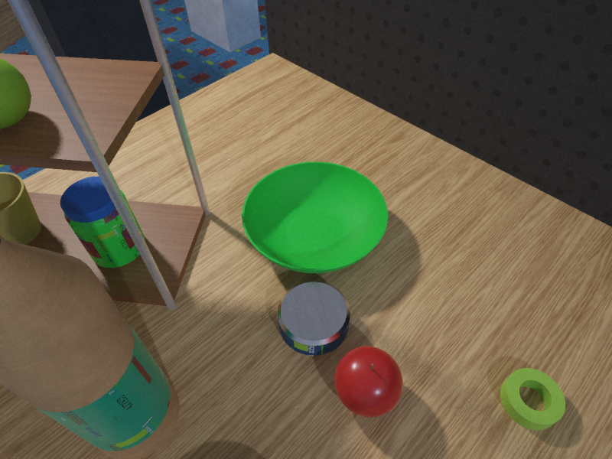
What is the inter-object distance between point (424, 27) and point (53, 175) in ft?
2.069

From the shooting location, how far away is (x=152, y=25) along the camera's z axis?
43.3 cm

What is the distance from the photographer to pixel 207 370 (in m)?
0.499

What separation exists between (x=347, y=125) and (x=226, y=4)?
192.8 cm

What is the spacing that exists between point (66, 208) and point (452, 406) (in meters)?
0.484

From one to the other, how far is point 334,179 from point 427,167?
0.543 feet

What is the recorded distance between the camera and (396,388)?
43.1 cm

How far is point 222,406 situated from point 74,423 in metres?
0.165

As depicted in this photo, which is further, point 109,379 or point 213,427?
point 213,427

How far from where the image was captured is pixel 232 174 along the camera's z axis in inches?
27.81

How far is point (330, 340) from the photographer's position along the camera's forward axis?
485mm

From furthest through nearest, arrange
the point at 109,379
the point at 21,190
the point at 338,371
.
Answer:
the point at 21,190 > the point at 338,371 > the point at 109,379

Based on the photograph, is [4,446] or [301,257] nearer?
[4,446]

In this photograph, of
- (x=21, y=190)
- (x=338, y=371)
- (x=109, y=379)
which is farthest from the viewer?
(x=21, y=190)

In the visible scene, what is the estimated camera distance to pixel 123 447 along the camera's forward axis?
1.333 feet

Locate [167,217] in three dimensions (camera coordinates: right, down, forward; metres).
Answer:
(-0.200, -0.017, 0.633)

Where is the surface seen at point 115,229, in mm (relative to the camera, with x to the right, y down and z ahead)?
(-231, 0, 528)

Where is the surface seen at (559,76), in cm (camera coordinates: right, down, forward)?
(32.4, -19.6, 55.9)

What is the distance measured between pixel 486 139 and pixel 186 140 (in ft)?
1.506

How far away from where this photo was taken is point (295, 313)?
50.5cm

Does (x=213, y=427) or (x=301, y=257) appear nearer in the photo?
(x=213, y=427)

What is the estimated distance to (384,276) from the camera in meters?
0.576

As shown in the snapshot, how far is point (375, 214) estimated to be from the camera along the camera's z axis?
608 millimetres
